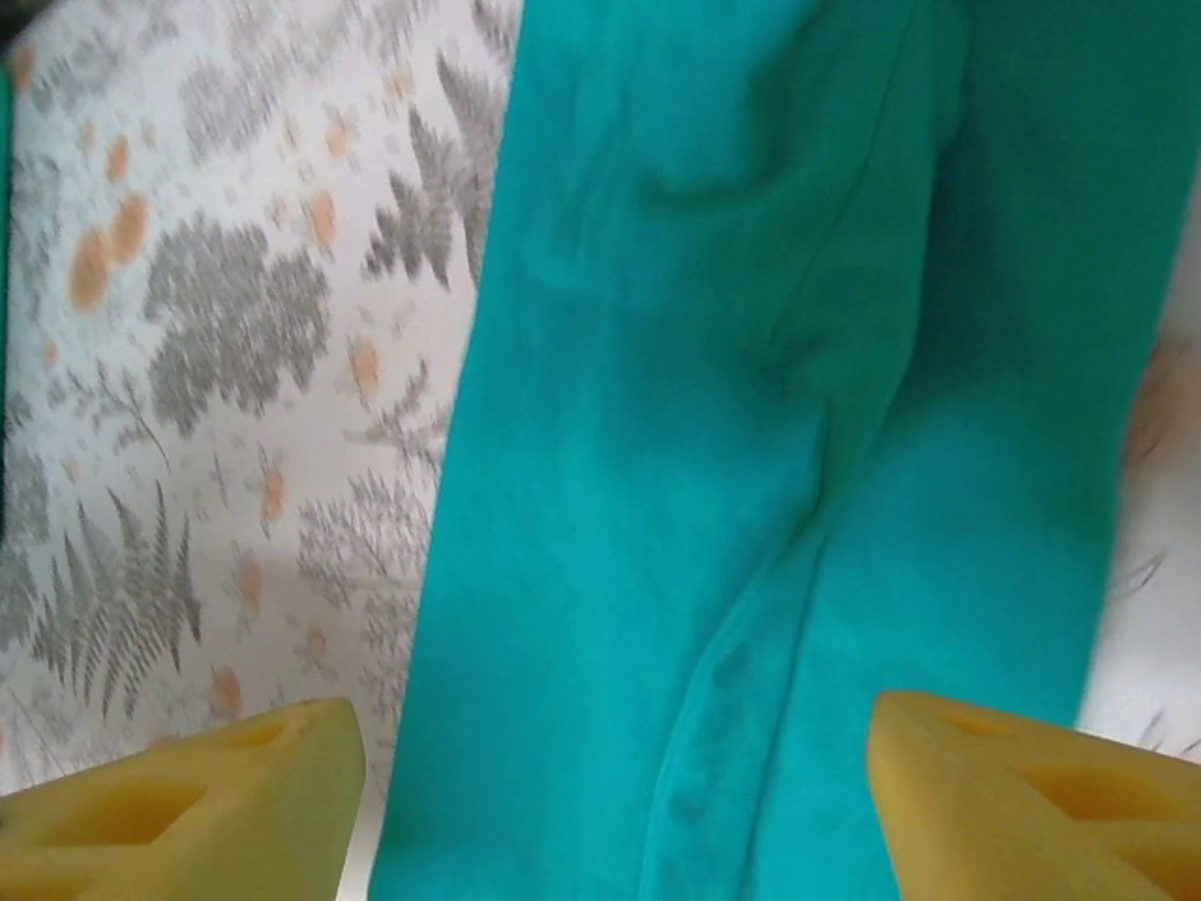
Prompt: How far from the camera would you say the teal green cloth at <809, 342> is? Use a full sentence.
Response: Measured from the camera, the teal green cloth at <809, 342> is 14.2 centimetres away.

